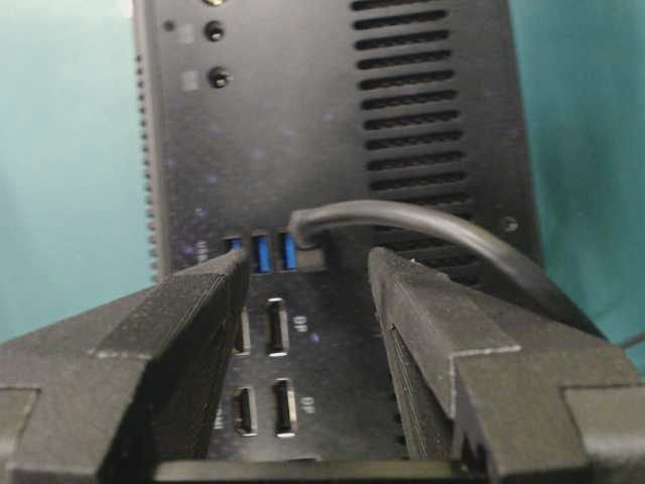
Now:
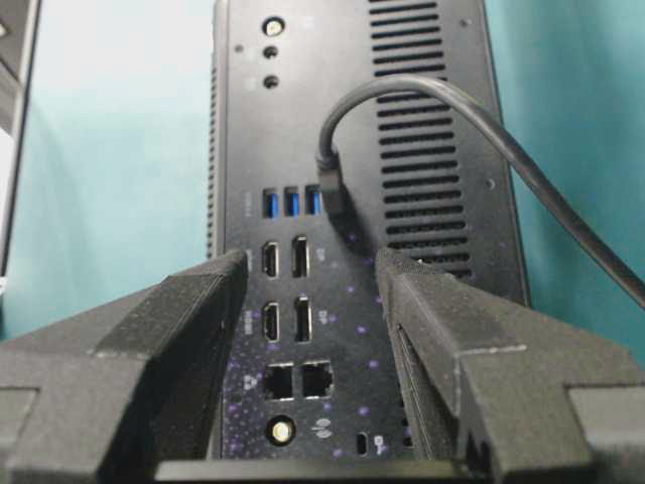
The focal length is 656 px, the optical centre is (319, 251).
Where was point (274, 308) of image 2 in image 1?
[247, 388]
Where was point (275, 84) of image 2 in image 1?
[224, 78]
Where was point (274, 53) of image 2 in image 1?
[219, 32]
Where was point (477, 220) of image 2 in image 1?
[492, 275]
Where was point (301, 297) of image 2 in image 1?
[280, 378]
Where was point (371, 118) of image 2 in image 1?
[355, 132]
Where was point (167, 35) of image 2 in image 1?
out of view
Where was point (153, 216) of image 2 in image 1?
[79, 157]
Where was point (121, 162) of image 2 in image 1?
[30, 88]
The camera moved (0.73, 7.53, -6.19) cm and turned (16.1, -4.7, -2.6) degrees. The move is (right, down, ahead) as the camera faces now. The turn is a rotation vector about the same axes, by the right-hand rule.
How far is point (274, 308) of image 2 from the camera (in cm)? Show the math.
Same point in image 1: (247, 388)
Lens distortion: small
Corrected for the turn = (247, 388) rotated by (-16.1, 4.7, 2.6) degrees = (285, 594)
Shift in y = 594 − 308 = 286 px
Pixels from centre = 594 − 251 = 343 px
Depth = (focal length × move down − pixels from centre × move ahead) ÷ shift = (656 × 7.53 − 343 × (-6.19)) ÷ 286 = (4939.68 − (-2123.17)) ÷ 286 = 7062.85 ÷ 286 = 24.7 cm
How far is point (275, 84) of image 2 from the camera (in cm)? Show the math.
Same point in image 1: (224, 78)
Lens distortion: small
Corrected for the turn = (224, 78) rotated by (-16.1, 4.7, 2.6) degrees = (284, 264)
Shift in y = 264 − 84 = 180 px
Pixels from centre = 264 − 251 = 13 px
Depth = (focal length × move down − pixels from centre × move ahead) ÷ shift = (656 × 7.53 − 13 × (-6.19)) ÷ 180 = (4939.68 − (-80.47)) ÷ 180 = 5020.15 ÷ 180 = 27.9 cm
